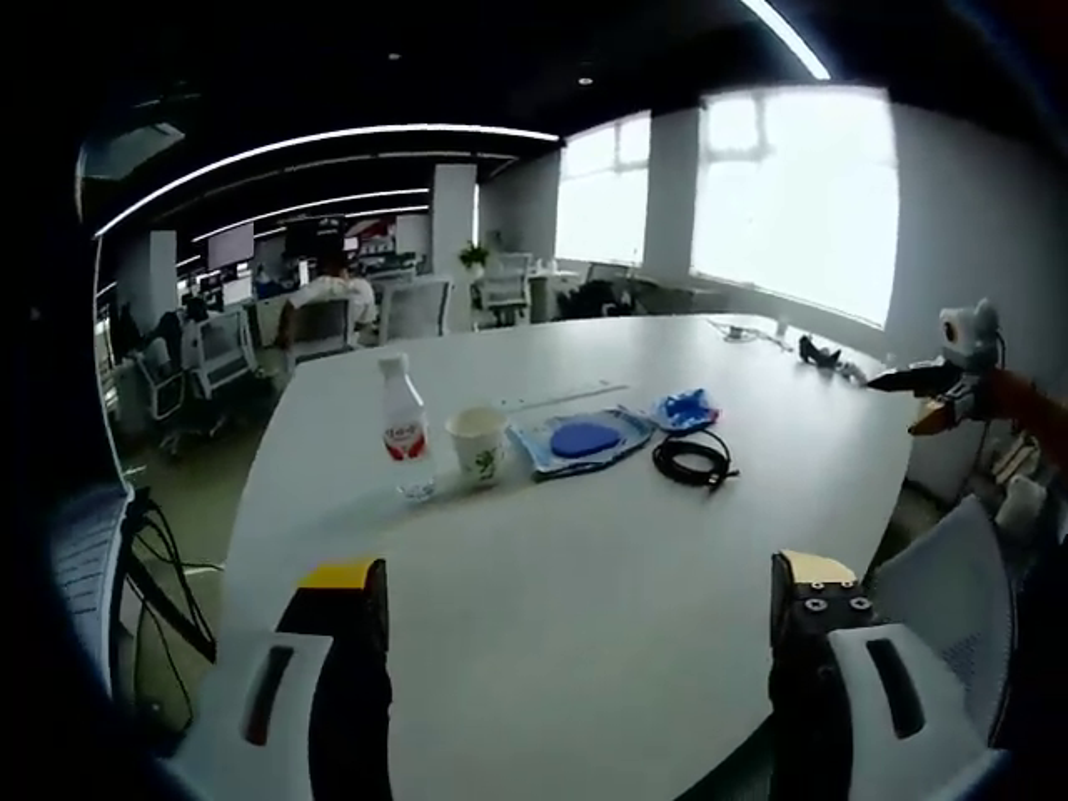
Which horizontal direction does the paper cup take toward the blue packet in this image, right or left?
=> Right
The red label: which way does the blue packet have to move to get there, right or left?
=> Left
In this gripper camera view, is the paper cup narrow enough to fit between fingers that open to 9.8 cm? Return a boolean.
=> True
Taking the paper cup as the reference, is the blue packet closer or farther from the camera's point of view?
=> Farther
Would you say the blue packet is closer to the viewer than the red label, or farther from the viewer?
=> Farther
